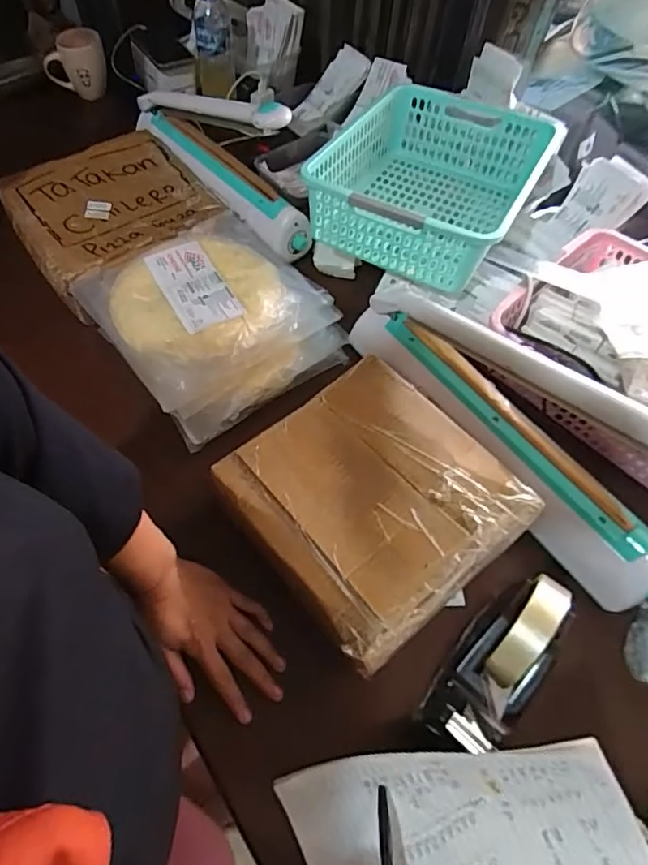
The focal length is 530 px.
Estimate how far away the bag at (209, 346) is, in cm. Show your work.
Endpoints: (147, 392), (321, 286)
True size ≈ 25.7 cm
Size in pixels = √((321 - 147)² + (392 - 286)²) = 204 px
Depth = focal length × true size / size in pixels = 530 × 25.7 / 204 = 66.8 cm
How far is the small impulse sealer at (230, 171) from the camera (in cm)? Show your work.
Endpoints: (140, 96), (310, 249)
True size ≈ 34.0 cm
Size in pixels = √((310 - 140)² + (249 - 96)²) = 229 px
Depth = focal length × true size / size in pixels = 530 × 34.0 / 229 = 78.7 cm
